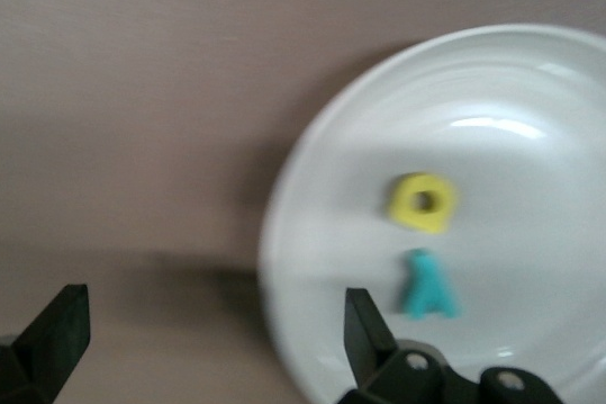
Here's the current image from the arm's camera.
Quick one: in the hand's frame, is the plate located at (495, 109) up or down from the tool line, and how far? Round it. up: 3 inches
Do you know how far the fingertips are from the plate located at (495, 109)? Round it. about 6 inches
